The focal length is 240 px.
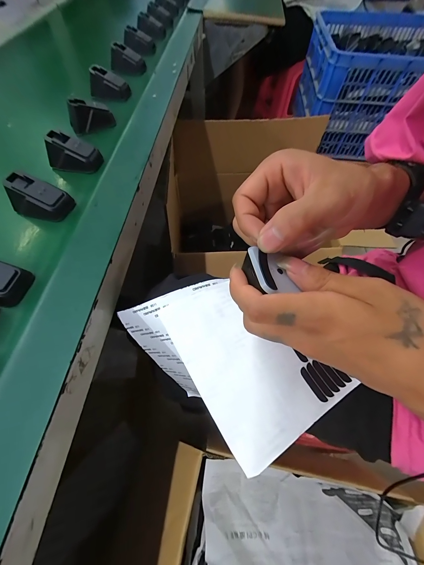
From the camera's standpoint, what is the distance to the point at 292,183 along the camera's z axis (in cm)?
17.9

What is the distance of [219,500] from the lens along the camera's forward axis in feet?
1.395

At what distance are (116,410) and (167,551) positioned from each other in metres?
0.553

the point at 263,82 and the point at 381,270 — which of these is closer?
the point at 381,270

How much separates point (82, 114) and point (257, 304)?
17.55 inches

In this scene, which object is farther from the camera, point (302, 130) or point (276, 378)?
point (302, 130)

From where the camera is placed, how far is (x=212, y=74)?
803 mm

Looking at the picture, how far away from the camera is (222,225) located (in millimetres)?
1043

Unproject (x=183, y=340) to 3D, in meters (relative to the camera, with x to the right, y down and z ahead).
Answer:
(-0.029, 0.059, 0.246)

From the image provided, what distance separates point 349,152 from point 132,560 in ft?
4.291

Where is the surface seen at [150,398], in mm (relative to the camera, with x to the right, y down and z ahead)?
(-230, 436, 908)

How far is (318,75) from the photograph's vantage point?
78.1cm

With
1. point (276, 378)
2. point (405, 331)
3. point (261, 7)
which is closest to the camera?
point (405, 331)

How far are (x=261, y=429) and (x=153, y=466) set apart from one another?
24.01 inches

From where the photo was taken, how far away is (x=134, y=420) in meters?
0.862

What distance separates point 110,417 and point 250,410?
0.809 metres

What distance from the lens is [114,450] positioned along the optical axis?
0.791 m

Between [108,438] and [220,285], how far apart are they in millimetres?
817

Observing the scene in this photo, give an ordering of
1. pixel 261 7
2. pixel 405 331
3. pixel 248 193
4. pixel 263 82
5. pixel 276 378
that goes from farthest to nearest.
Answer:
pixel 263 82 > pixel 261 7 > pixel 276 378 > pixel 248 193 > pixel 405 331

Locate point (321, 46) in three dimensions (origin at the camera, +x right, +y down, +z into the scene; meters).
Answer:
(0.339, -0.731, 0.748)

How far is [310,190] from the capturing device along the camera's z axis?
166 millimetres

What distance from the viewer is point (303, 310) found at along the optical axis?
0.494 feet

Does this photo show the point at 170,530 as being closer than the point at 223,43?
Yes
